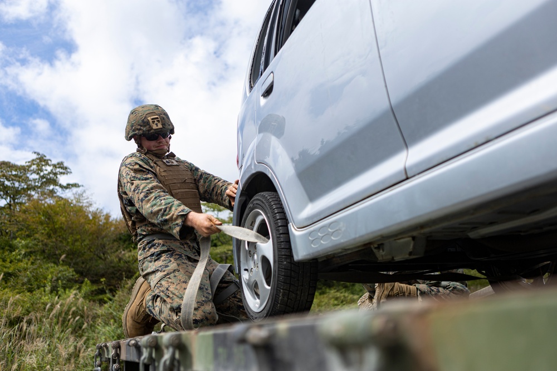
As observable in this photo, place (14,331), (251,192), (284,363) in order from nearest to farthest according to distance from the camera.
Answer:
(284,363) → (251,192) → (14,331)

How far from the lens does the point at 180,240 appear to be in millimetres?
2762

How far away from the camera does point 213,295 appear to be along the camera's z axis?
2947 mm

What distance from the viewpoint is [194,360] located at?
1225 mm

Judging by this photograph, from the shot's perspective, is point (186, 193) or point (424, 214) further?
point (186, 193)

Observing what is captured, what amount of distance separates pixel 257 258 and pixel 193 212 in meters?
0.47

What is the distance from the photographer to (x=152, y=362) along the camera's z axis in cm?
160

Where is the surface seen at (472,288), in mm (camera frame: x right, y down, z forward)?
(2689, 1427, 6781)

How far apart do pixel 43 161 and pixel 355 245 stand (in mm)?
20781

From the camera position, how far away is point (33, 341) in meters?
5.48

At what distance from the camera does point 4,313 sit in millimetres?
6004

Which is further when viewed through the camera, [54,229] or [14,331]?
[54,229]

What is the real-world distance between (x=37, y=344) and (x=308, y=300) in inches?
167

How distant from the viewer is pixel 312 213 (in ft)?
6.47

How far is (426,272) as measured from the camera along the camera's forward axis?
2.76 m

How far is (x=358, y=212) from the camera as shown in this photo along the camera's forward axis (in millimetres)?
1661

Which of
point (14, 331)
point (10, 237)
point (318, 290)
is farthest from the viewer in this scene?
point (10, 237)

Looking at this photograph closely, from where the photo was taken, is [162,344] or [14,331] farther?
[14,331]

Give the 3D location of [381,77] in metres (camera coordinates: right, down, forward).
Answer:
(0.33, -0.35, 1.58)

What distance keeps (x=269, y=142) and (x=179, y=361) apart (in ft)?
4.15

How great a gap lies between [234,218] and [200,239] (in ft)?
0.84

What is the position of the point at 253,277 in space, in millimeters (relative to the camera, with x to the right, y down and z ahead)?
(-124, 464, 2457)

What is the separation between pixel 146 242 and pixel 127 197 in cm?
32
